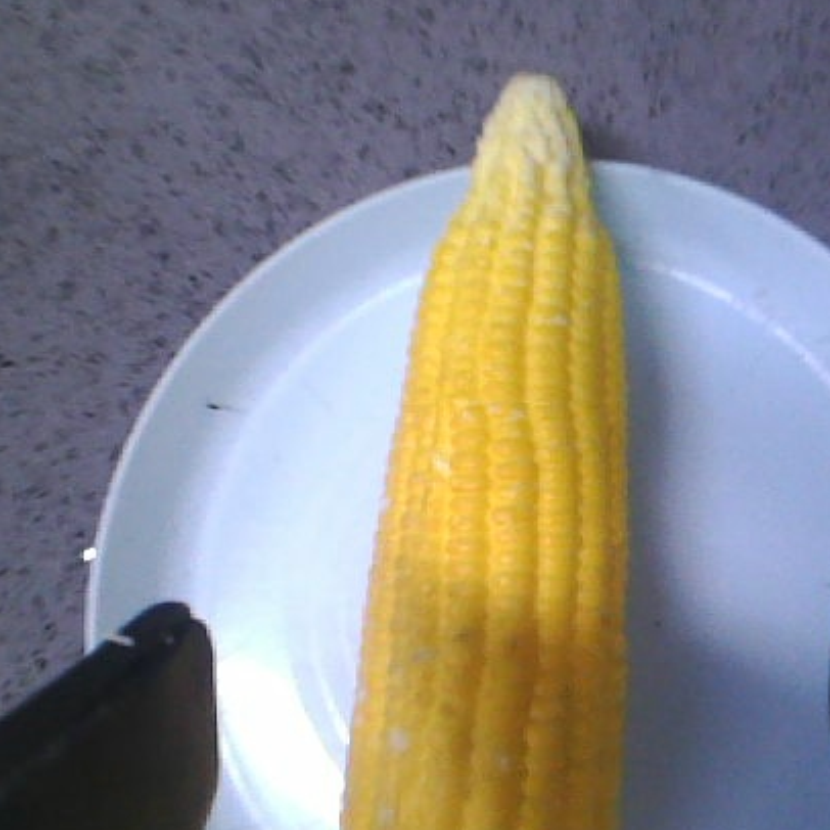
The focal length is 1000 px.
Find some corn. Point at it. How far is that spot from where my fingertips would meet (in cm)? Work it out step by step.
Where the fingertips would meet: pixel (536, 669), depth ≈ 11.7 cm
Corn: pixel (483, 784), depth ≈ 16.5 cm
Ahead = object depth - fingertip depth = 16.5 - 11.7 = 4.8 cm
Right of the fingertips ≈ -0.7 cm
Down from the fingertips ≈ 3.2 cm
Distance = √(ahead² + right² + down²) = √(4.8² + (-0.7)² + 3.2²) = 5.8 cm
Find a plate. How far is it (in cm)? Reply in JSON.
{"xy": [800, 432], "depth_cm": 21.3}
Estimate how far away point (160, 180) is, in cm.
25.6
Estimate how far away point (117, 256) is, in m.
0.253
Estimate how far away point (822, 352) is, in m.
0.211
